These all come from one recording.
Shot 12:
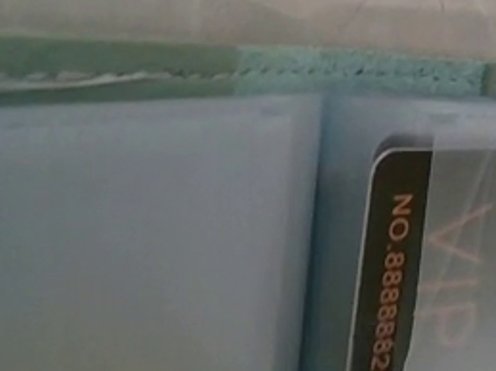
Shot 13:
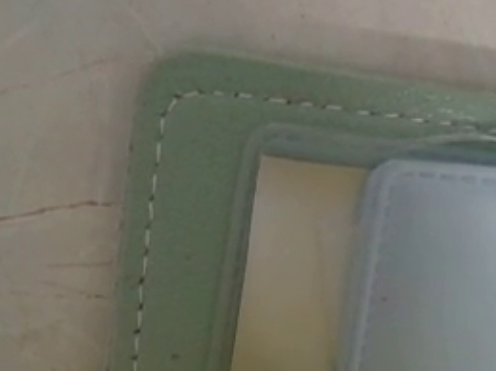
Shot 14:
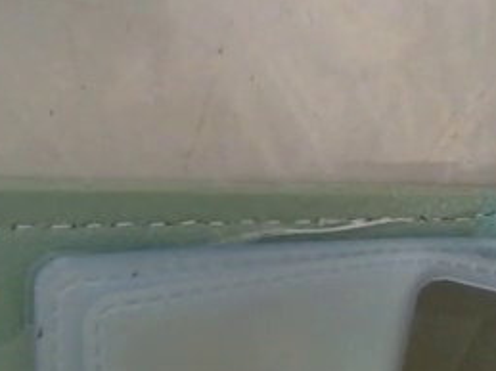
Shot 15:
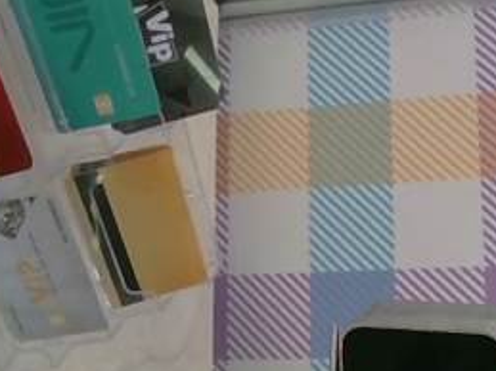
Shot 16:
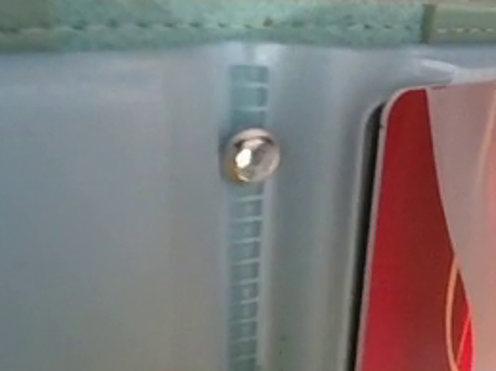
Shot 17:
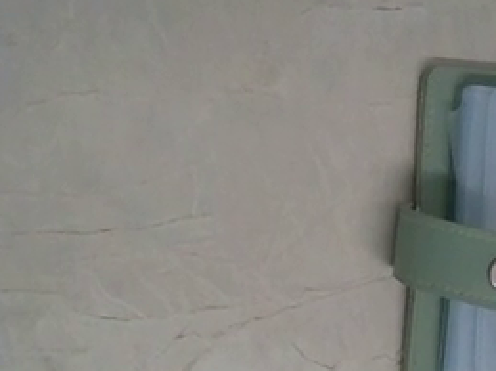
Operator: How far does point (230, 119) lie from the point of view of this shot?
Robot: 8 in
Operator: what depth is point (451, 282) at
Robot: 8 in
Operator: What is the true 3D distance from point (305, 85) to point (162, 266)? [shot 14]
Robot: 1 in
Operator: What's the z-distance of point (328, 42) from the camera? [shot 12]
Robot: 4 in
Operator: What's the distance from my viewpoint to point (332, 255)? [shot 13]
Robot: 3 in
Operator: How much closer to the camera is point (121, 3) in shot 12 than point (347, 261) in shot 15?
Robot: 27 in
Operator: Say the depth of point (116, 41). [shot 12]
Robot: 3 in
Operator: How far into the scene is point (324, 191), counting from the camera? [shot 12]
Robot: 3 in
